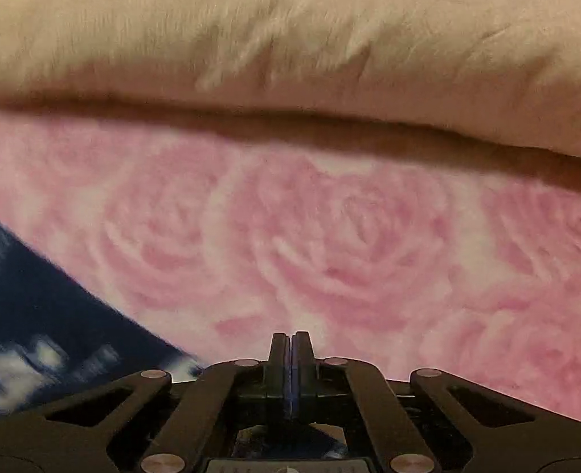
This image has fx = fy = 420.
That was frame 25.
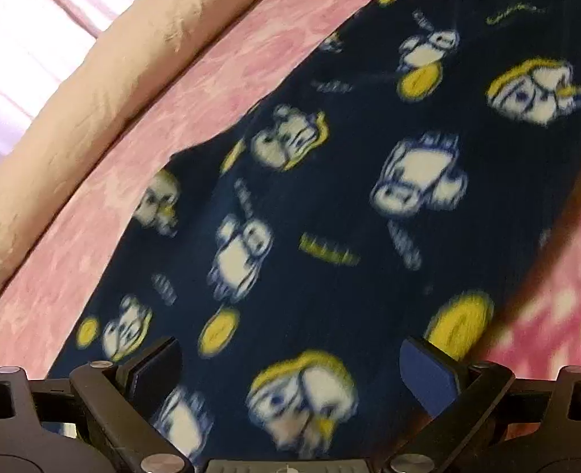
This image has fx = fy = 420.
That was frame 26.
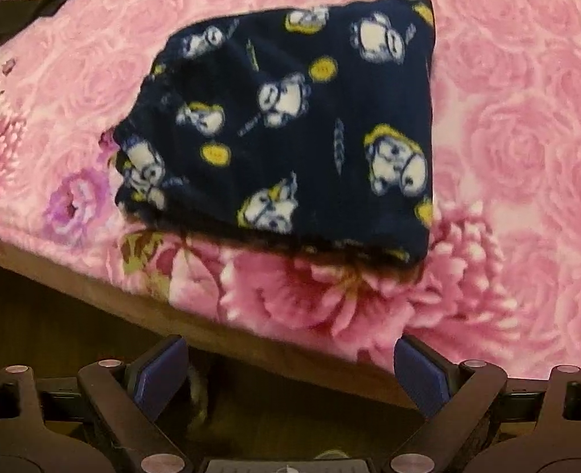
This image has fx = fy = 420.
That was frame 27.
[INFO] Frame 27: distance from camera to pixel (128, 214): 45.3 centimetres
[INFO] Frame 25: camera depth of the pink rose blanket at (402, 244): 19.6 centimetres
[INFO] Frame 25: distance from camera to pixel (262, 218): 20.8 centimetres
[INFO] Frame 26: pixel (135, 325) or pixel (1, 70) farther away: pixel (1, 70)
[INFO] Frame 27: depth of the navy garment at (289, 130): 37.6 centimetres
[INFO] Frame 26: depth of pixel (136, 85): 66.2 centimetres
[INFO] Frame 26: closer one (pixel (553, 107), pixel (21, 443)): pixel (21, 443)
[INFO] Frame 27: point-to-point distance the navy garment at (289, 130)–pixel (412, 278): 17.4 centimetres
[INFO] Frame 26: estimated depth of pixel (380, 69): 28.5 centimetres
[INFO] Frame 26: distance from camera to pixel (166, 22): 65.4 centimetres
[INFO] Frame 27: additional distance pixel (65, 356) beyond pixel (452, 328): 61.1 centimetres
